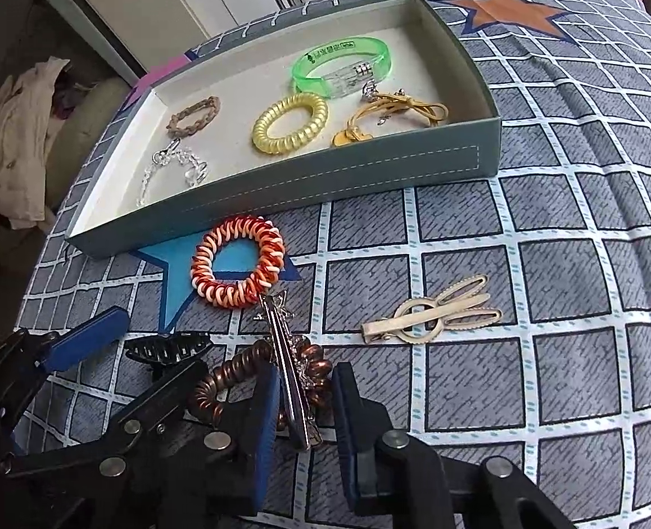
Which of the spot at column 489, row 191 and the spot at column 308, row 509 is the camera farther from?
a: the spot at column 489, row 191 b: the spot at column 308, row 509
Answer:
a: the spot at column 489, row 191
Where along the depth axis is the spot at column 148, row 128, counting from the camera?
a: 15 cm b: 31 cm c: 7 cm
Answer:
b: 31 cm
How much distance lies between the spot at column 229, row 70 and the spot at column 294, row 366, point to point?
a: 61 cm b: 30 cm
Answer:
b: 30 cm
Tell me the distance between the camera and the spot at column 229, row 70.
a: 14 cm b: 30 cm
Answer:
b: 30 cm
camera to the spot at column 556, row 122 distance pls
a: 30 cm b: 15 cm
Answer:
b: 15 cm
